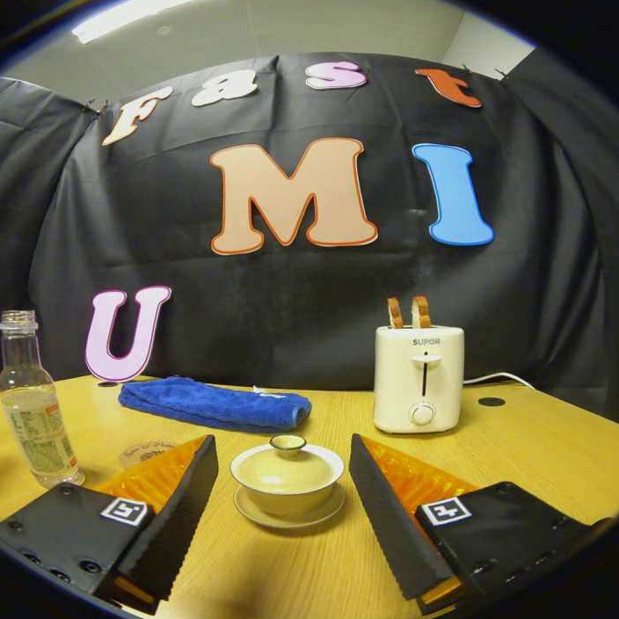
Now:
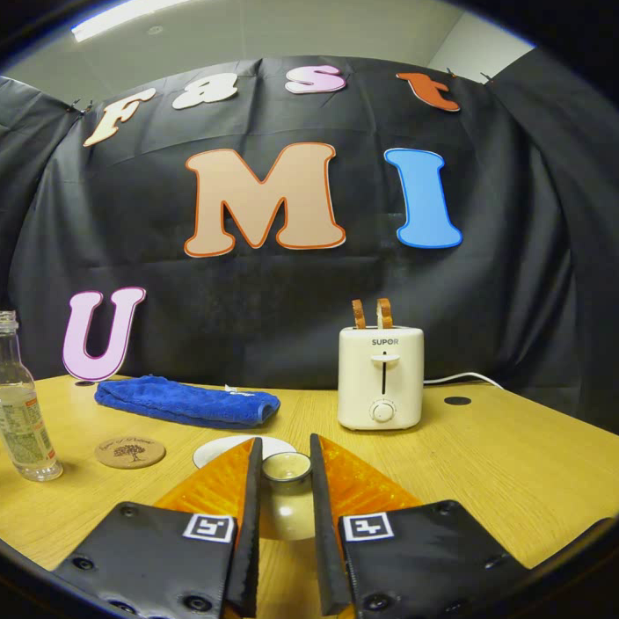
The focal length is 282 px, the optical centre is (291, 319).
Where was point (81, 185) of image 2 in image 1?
[101, 183]
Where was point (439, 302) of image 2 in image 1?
[472, 300]
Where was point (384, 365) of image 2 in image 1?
[425, 366]
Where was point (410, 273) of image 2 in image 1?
[442, 270]
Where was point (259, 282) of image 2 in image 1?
[289, 280]
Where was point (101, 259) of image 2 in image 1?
[124, 258]
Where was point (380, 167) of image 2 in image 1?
[408, 163]
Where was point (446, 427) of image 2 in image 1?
[483, 429]
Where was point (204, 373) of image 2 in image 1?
[231, 374]
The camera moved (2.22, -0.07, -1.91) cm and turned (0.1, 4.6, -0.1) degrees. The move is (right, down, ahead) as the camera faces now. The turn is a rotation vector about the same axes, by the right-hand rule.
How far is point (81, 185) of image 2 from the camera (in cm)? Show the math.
Same point in image 1: (101, 183)
Lens distortion: too large to triangulate
Depth ≈ 73.8 cm
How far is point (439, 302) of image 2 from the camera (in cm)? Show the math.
Same point in image 1: (472, 300)
Lens distortion: too large to triangulate
Depth ≈ 65.7 cm
